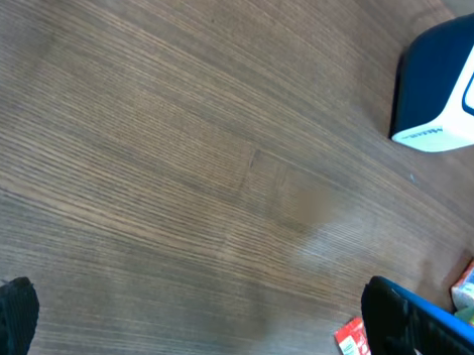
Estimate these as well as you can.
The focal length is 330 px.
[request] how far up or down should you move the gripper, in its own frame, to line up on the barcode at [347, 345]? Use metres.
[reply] The up/down move of the end effector in its own frame that lines it up with the barcode at [347, 345] is 0.216 m down.
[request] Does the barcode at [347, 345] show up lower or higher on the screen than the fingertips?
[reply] The barcode at [347, 345] is lower in the picture.
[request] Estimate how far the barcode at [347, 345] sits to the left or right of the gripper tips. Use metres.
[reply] 0.143 m to the right to line up with the barcode at [347, 345].
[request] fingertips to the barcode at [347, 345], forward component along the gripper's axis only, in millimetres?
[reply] About 145 mm, forward only.
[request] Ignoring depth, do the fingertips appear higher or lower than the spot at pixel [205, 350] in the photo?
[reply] The fingertips are higher in the photo.
